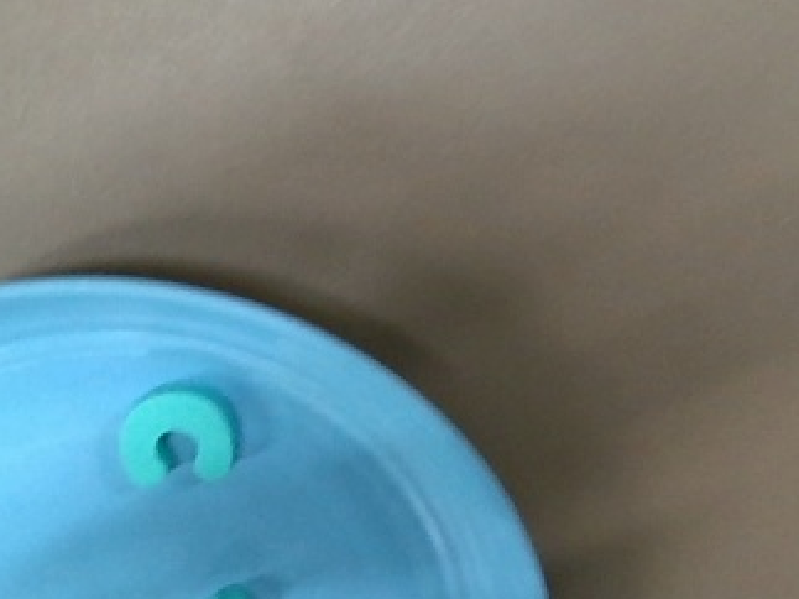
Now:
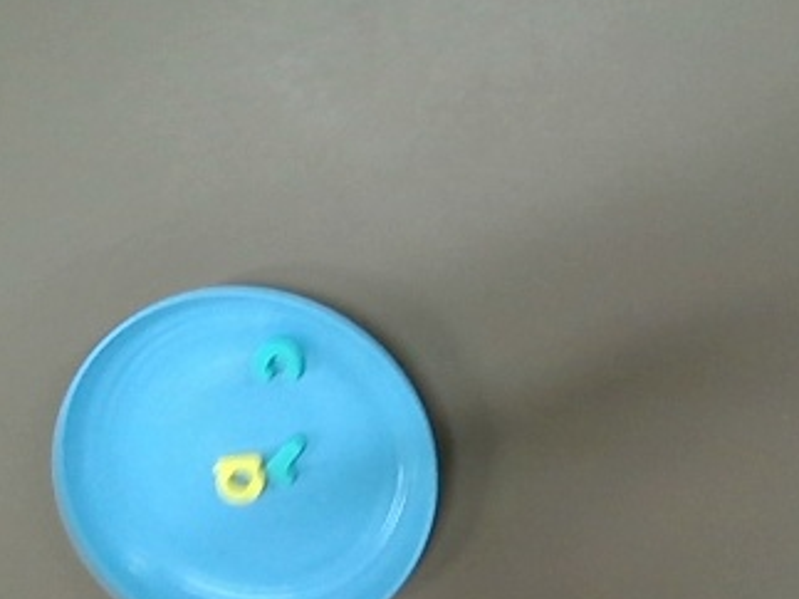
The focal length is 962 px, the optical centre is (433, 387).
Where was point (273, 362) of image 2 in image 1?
[169, 441]
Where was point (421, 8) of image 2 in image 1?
out of view
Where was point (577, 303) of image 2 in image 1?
out of view
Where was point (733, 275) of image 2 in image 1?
out of view
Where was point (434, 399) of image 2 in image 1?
[524, 482]
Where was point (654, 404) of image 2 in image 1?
out of view
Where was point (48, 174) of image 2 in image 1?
out of view
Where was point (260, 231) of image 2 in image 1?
[111, 132]
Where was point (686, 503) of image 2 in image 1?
out of view
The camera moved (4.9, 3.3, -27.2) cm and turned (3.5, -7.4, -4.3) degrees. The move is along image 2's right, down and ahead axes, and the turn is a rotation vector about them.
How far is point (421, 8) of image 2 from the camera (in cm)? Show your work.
Same point in image 1: out of view, so can't triangulate
Estimated depth ≈ 45.1 cm
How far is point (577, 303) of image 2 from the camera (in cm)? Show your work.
Same point in image 1: out of view, so can't triangulate
Estimated depth ≈ 48.4 cm
